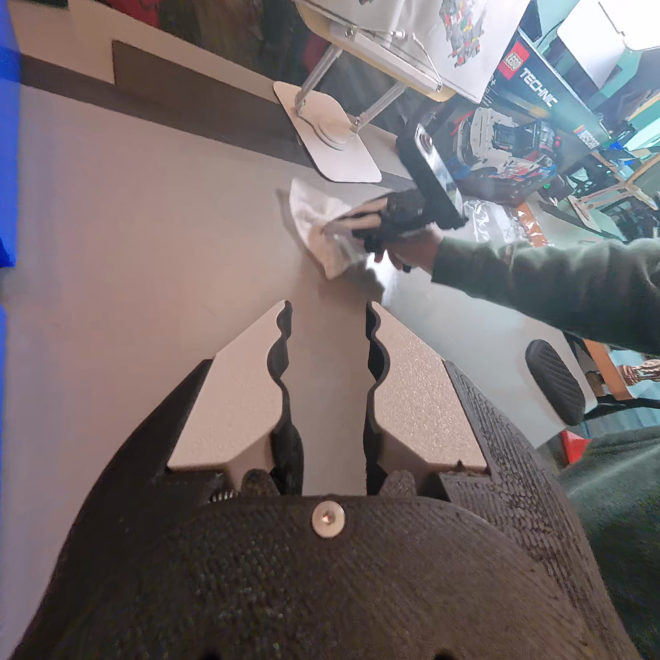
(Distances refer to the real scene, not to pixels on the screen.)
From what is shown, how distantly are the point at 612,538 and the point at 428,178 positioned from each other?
34.8 cm

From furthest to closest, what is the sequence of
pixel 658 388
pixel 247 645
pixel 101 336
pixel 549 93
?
pixel 658 388 > pixel 549 93 > pixel 101 336 > pixel 247 645

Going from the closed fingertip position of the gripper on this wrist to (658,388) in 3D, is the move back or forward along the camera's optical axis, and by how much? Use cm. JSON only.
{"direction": "forward", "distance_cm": 78.7}

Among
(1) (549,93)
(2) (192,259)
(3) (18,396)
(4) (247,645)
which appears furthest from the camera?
(1) (549,93)

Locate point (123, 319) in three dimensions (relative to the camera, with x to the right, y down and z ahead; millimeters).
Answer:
(-193, -9, 259)

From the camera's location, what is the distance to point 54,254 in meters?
0.250

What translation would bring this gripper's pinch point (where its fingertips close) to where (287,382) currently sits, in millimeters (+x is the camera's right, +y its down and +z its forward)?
(-49, 75, 163)

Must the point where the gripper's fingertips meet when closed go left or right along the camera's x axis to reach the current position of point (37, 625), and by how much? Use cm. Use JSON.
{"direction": "left", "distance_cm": 4.2}

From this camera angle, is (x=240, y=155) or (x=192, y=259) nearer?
(x=192, y=259)

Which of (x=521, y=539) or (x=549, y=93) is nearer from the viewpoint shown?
(x=521, y=539)

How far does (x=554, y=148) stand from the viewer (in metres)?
0.651

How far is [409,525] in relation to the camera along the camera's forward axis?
4.9 centimetres

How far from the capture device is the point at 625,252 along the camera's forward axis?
11.56 inches

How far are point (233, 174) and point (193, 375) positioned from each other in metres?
0.391

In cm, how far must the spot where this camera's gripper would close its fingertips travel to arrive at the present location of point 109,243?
26.3

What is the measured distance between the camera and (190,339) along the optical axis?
283 mm

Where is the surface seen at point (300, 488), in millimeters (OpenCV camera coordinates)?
(-29, 158, 276)

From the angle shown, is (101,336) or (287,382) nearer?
(101,336)

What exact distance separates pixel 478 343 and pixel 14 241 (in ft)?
2.083

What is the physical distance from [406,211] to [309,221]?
0.151 metres

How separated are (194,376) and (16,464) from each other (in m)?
0.223

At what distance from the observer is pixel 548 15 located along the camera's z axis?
51.6 cm

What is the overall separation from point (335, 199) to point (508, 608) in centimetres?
51.2

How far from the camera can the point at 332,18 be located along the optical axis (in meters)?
0.326

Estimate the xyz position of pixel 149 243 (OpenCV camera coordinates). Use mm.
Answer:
(-193, -92, 296)

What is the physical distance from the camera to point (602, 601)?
0.146 feet

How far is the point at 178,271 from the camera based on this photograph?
301 mm
